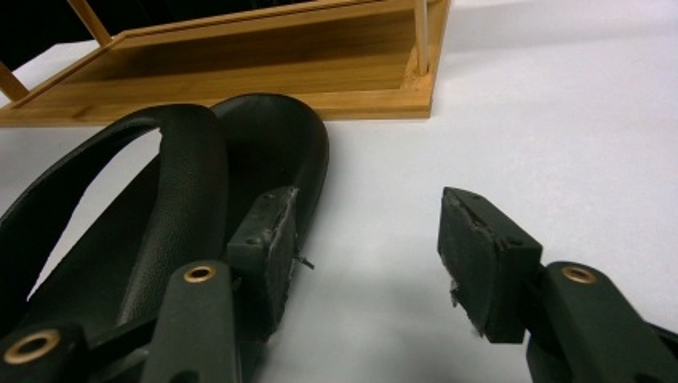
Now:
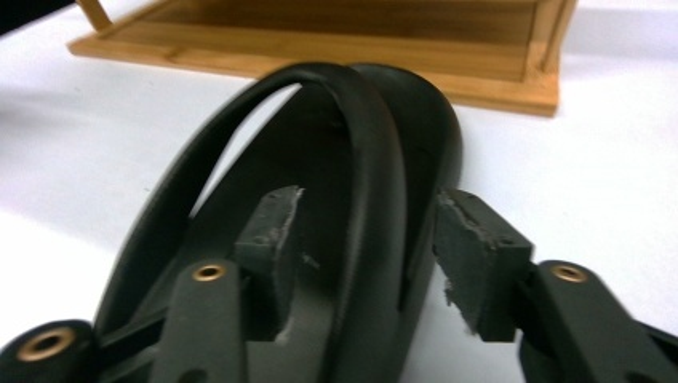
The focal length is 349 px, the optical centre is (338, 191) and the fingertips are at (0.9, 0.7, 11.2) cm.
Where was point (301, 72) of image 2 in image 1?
[138, 118]
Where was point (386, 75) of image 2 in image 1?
[264, 104]
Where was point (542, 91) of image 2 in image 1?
[416, 94]
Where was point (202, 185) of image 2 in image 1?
[53, 248]
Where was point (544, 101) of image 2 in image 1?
[418, 103]
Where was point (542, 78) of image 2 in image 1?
[418, 82]
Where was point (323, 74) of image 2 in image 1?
[160, 117]
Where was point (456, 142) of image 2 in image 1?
[319, 160]
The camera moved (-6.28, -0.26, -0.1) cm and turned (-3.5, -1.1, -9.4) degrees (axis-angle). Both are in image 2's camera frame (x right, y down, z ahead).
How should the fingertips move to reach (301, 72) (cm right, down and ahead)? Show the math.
Match in image 1: (138, 118)
Lens distortion: small
Without the rotation = (138, 118) rotated by (3.5, 1.1, 9.4) degrees = (160, 65)
Disparity in x = 160 - 301 = -141 px
Pixels from centre = 160 - 338 = -178 px
Depth = (focal length * move right - pixels from centre * move ahead) / disparity = (349 * (-6.28) - (-178) * (-0.1)) / (-141) = (-2191.72 - 17.8) / (-141) = -2209.52 / (-141) = 15.7 cm
Right of the camera = (x - centre x) * depth / focal length = (301 - 338) * 15.7 / 349 = -1.7 cm
Down from the camera = (y - centre y) * depth / focal length = (72 - 191) * 15.7 / 349 = -5.4 cm
Offset = (right, down, depth) - fingertips = (-1.7, -5.4, 15.7) - (0.9, 0.7, 11.2) = (-2.6, -6.1, 4.5) cm
Would the fingertips close on that exact spot? no
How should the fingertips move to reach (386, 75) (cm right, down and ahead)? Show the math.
Match in image 1: (264, 104)
Lens distortion: small
Without the rotation = (264, 104) rotated by (3.5, 1.1, 9.4) degrees = (287, 71)
Disparity in x = 287 - 386 = -99 px
Pixels from centre = 287 - 338 = -51 px
Depth = (focal length * move right - pixels from centre * move ahead) / disparity = (349 * (-6.28) - (-51) * (-0.1)) / (-99) = (-2191.72 - 5.1) / (-99) = -2196.82 / (-99) = 22.2 cm
Right of the camera = (x - centre x) * depth / focal length = (386 - 338) * 22.2 / 349 = 3.1 cm
Down from the camera = (y - centre y) * depth / focal length = (75 - 191) * 22.2 / 349 = -7.4 cm
Offset = (right, down, depth) - fingertips = (3.1, -7.4, 22.2) - (0.9, 0.7, 11.2) = (2.2, -8.1, 11.0) cm
Would the fingertips close on that exact spot? no
